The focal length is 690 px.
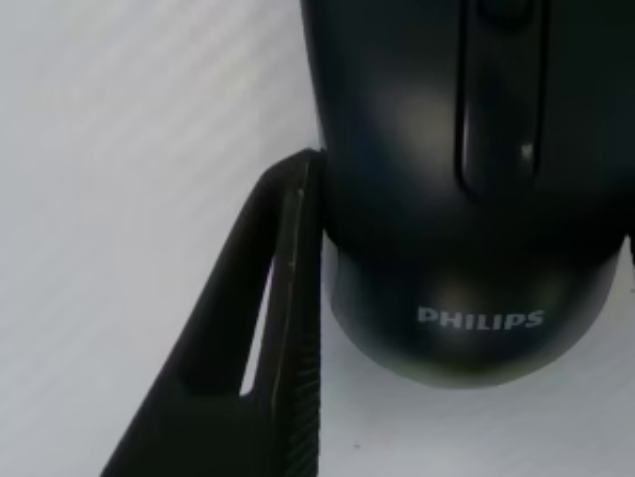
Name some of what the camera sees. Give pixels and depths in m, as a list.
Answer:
- mouse (492,13): 0.088 m

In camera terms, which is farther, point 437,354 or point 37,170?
point 37,170

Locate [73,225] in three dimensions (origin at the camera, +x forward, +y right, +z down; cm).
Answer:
(15.0, -4.9, -0.3)

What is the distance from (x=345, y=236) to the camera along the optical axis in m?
0.11

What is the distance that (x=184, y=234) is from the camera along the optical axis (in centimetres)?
14.8

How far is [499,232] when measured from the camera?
3.90 inches

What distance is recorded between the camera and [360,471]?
17.5cm

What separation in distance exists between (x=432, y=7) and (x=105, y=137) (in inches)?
2.98

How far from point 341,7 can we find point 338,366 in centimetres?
9.0

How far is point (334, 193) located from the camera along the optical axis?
0.11 metres

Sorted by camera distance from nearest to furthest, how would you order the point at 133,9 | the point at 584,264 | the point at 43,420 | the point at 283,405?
the point at 283,405
the point at 584,264
the point at 133,9
the point at 43,420

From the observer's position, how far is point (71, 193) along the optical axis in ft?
0.48

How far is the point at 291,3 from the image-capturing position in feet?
0.40

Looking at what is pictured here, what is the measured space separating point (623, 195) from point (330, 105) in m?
0.05

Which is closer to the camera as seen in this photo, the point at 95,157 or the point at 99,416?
the point at 95,157

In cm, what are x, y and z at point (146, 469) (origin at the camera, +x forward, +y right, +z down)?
(7.5, -1.7, 2.4)

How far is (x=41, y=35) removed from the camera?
0.13 meters

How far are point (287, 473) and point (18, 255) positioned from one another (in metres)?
0.10
